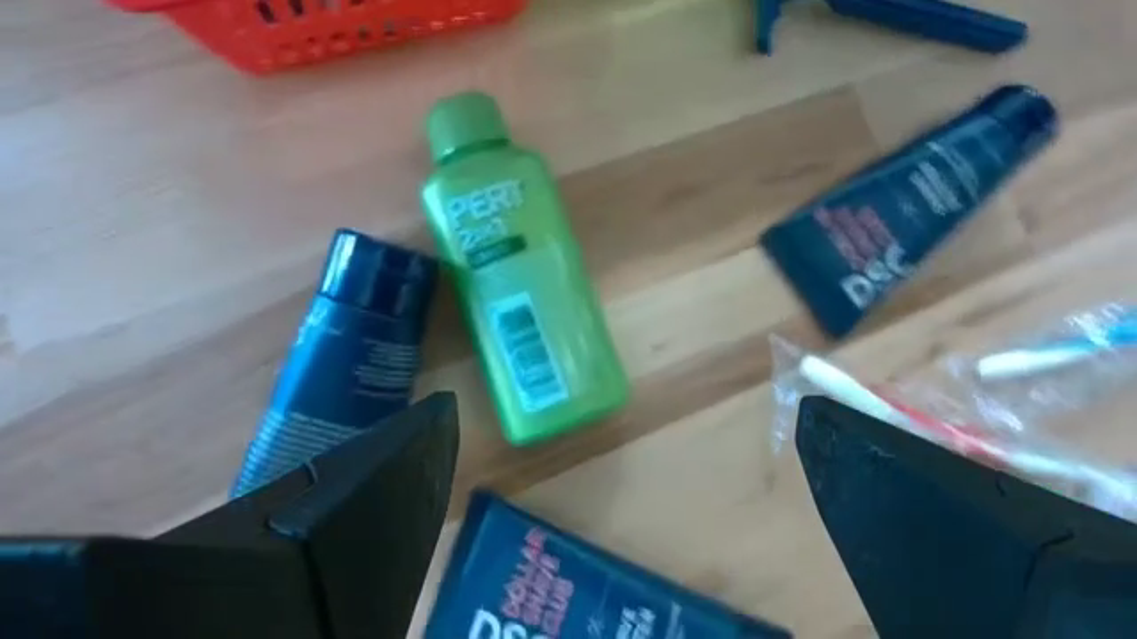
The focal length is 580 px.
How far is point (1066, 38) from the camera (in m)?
0.23
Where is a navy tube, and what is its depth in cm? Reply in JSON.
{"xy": [910, 210], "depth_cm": 19.1}
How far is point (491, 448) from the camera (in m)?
0.17
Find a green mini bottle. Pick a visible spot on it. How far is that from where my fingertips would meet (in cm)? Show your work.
Where the fingertips would meet: pixel (625, 425), depth ≈ 11.0 cm
Green mini bottle: pixel (519, 267), depth ≈ 15.2 cm
Ahead = object depth - fingertip depth = 15.2 - 11.0 = 4.2 cm
Right of the fingertips ≈ -2.4 cm
Down from the fingertips ≈ -3.4 cm
Distance = sqrt(ahead^2 + right^2 + down^2) = sqrt(4.2^2 + (-2.4)^2 + (-3.4)^2) = 5.9 cm
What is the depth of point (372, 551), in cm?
7.3
